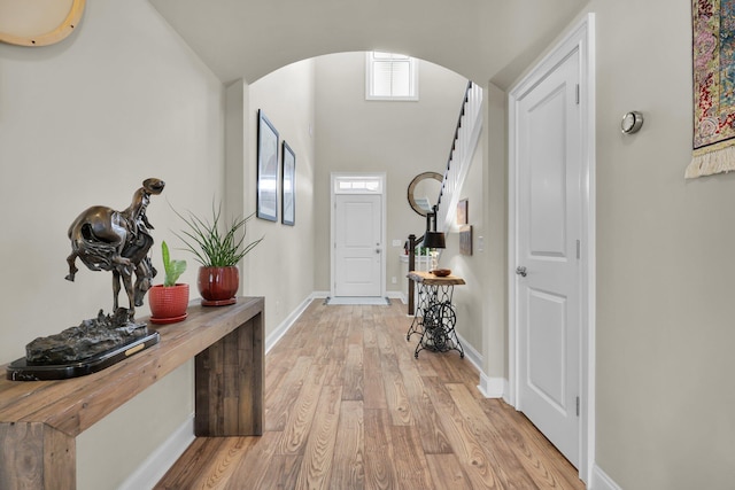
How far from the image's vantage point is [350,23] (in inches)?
79.1

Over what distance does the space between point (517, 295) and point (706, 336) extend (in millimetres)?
1269

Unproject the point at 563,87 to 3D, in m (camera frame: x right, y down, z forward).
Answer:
(0.99, -0.79, 1.85)

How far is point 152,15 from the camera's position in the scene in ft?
5.39

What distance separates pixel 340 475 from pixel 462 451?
63 centimetres

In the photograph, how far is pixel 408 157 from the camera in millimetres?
6844

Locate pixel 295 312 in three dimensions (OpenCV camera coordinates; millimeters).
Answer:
(-972, 917, 4961)

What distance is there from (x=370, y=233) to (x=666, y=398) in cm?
568

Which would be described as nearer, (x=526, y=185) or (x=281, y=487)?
(x=281, y=487)

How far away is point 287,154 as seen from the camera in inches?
171

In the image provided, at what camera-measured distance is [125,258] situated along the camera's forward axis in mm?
1061

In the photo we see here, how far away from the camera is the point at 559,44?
6.03 feet

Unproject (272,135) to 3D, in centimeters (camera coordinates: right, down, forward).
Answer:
(-94, -108, 363)

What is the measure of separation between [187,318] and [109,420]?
44cm

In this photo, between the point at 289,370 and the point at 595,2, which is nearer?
the point at 595,2

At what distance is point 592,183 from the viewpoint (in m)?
1.60

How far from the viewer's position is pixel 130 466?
4.83 feet

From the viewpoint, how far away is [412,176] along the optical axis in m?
6.83

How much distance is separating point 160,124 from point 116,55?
34cm

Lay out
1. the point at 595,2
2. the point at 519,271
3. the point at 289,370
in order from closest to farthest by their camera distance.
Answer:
the point at 595,2 → the point at 519,271 → the point at 289,370

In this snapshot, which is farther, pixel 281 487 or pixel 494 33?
pixel 494 33

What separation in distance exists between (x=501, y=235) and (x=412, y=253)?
2.87m

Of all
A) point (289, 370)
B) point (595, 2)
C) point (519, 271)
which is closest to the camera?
point (595, 2)
